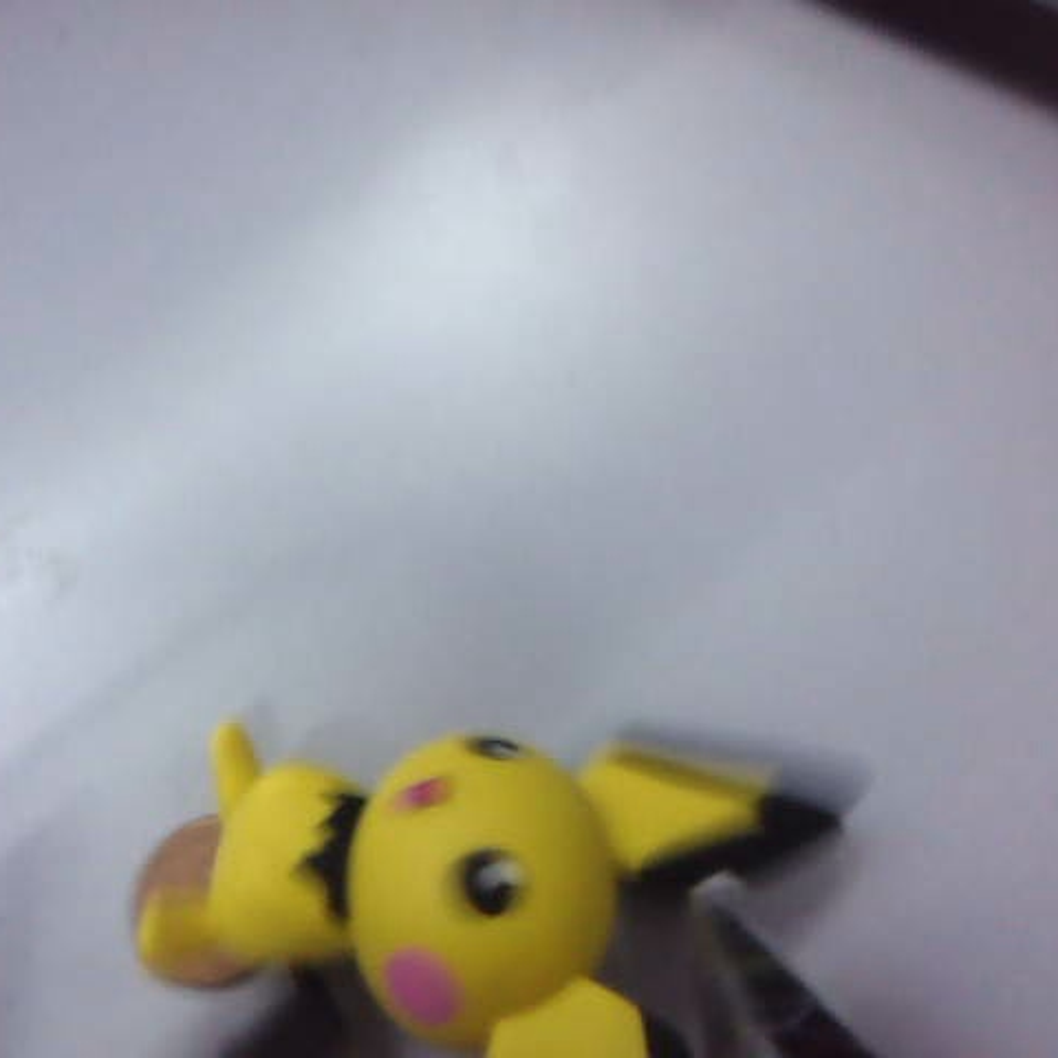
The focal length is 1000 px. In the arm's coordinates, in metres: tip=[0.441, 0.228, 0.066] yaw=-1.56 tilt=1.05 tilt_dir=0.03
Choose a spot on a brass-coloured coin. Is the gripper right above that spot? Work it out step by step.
Brass-coloured coin: at (181, 860)
Where the gripper would land: (326, 930)
Gap right in the image ≈ -0.021 m
Gap up in the image ≈ 0.010 m
Image right, in the arm's axes = (cos(yaw), sin(yaw)) = (cos(-1.56), sin(-1.56)) = (0.011, -1.000)
Image up, in the arm's axes = (-sin(yaw), cos(yaw)) = (1.000, 0.011)
Move = gap right × image right + gap up × image up = -0.021 × (0.011, -1.000) + 0.010 × (1.000, 0.011) = (0.010, 0.021) m
New position = tip + move = (0.441, 0.228) + (0.010, 0.021) = (0.451, 0.249) m
Distance to move = √(0.010² + 0.021²) = 0.023 m
Lined up (within 0.02 m)? 0.023 ≥ 0.02, so no
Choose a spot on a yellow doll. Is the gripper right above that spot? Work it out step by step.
Yellow doll: at (450, 884)
Where the gripper would land: (326, 930)
Gap right in the image ≈ 0.013 m
Gap up in the image ≈ 0.004 m
Image right, in the arm's axes = (cos(yaw), sin(yaw)) = (cos(-1.56), sin(-1.56)) = (0.011, -1.000)
Image up, in the arm's axes = (-sin(yaw), cos(yaw)) = (1.000, 0.011)
Move = gap right × image right + gap up × image up = 0.013 × (0.011, -1.000) + 0.004 × (1.000, 0.011) = (0.004, -0.013) m
New position = tip + move = (0.441, 0.228) + (0.004, -0.013) = (0.445, 0.215) m
Distance to move = √(0.004² + (-0.013)²) = 0.014 m
Lined up (within 0.02 m)? 0.014 < 0.02, so yes
